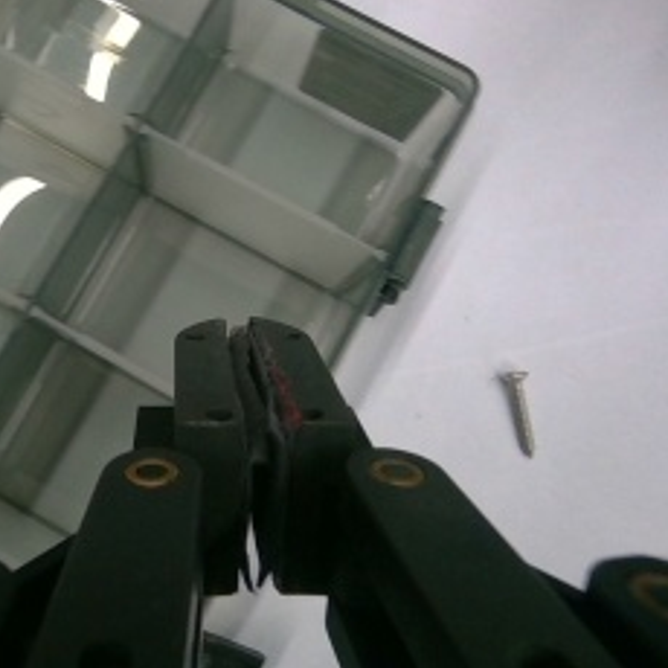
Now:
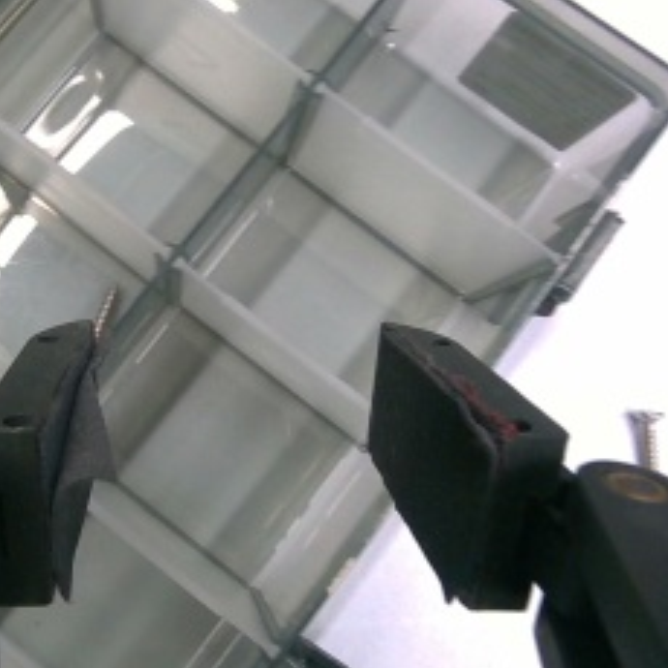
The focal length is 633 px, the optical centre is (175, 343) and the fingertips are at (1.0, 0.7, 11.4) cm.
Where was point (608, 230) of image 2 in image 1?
[432, 218]
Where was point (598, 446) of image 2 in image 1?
[476, 413]
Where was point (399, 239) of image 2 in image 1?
[261, 247]
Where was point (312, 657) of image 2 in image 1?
[217, 649]
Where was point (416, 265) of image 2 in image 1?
[282, 268]
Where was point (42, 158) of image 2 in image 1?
out of view
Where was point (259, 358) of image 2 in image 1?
[145, 381]
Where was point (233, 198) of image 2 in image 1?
[85, 240]
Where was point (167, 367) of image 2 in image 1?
[62, 400]
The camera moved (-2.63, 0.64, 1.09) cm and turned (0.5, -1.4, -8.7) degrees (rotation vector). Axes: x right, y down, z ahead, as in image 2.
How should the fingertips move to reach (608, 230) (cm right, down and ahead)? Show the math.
Same point in image 1: (432, 218)
Lens distortion: small
Without the rotation = (432, 218) rotated by (-0.5, 1.4, 8.7) degrees = (466, 264)
Disparity in x = 466 - 608 = -142 px
Pixels from centre = 466 - 175 = 291 px
Depth = (focal length * move right - pixels from centre * move ahead) / disparity = (633 * (-2.63) - 291 * 1.09) / (-142) = (-1664.79 - 317.19) / (-142) = -1981.98 / (-142) = 14.0 cm
Right of the camera = (x - centre x) * depth / focal length = (608 - 175) * 14.0 / 633 = 9.6 cm
Down from the camera = (y - centre y) * depth / focal length = (230 - 343) * 14.0 / 633 = -2.5 cm
From the fingertips = (right, down, depth) - fingertips = (9.6, -2.5, 14.0) - (1.0, 0.7, 11.4) = (8.6, -3.2, 2.6) cm
Between the fingers? no
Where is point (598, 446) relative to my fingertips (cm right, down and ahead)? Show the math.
Same point in image 1: (476, 413)
Lens distortion: small
Without the rotation = (476, 413) rotated by (-0.5, 1.4, 8.7) degrees = (481, 466)
Disparity in x = 481 - 598 = -117 px
Pixels from centre = 481 - 175 = 306 px
Depth = (focal length * move right - pixels from centre * move ahead) / disparity = (633 * (-2.63) - 306 * 1.09) / (-117) = (-1664.79 - 333.54) / (-117) = -1998.33 / (-117) = 17.1 cm
Right of the camera = (x - centre x) * depth / focal length = (598 - 175) * 17.1 / 633 = 11.4 cm
Down from the camera = (y - centre y) * depth / focal length = (446 - 343) * 17.1 / 633 = 2.8 cm
From the fingertips = (right, down, depth) - fingertips = (11.4, 2.8, 17.1) - (1.0, 0.7, 11.4) = (10.4, 2.1, 5.7) cm
Between the fingers? no
